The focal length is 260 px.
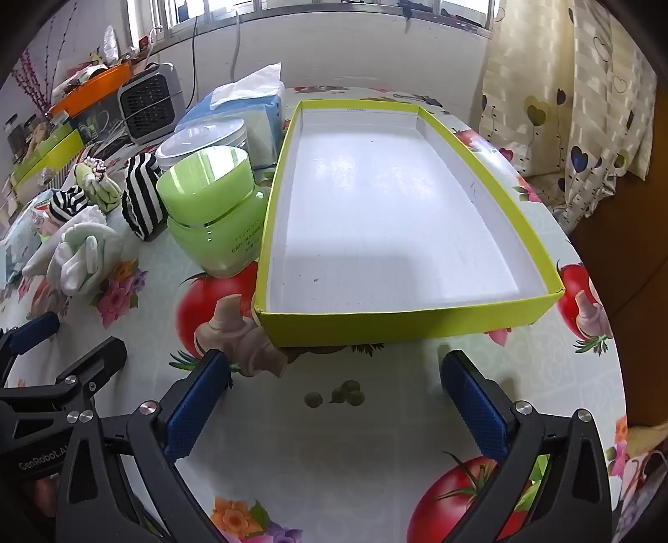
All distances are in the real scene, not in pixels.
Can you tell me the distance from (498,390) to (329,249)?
0.378 feet

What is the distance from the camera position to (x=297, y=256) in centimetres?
14.8

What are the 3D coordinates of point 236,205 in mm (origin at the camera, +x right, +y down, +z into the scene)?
(-46, -36, 114)

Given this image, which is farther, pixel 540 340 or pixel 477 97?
pixel 477 97

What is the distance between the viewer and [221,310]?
0.130m

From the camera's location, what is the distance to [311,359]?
11.5 cm

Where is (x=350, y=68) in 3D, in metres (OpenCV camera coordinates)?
(0.043, -0.503, 0.454)

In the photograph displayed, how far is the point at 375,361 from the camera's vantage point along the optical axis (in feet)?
0.374

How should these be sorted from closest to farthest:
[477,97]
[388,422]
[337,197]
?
[388,422] < [337,197] < [477,97]

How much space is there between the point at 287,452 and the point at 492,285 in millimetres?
142

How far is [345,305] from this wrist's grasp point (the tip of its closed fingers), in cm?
2.5

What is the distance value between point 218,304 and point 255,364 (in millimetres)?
42

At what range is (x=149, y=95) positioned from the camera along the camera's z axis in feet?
0.823

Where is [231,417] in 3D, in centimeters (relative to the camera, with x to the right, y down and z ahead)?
(-4.6, 6.2, 9.8)

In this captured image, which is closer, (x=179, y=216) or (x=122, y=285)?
(x=179, y=216)

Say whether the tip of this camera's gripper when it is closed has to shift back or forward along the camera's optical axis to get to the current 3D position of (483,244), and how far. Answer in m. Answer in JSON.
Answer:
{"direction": "forward", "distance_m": 0.025}

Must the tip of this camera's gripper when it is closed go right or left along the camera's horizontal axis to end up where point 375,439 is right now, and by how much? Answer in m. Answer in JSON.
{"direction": "right", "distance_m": 0.018}

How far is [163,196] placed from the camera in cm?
10.0

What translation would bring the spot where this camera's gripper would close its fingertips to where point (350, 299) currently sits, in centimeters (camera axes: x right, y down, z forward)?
(0.8, -2.7, 0.2)

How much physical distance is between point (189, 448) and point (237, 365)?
5.2cm

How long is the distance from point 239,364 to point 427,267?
0.114 metres

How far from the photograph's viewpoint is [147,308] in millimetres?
130

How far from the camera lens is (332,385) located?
4.25 inches

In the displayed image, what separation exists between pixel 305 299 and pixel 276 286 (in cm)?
1.6

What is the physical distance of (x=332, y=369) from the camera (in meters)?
0.112

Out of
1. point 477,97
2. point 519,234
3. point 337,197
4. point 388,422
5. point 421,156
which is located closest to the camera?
point 388,422

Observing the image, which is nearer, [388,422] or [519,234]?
[388,422]
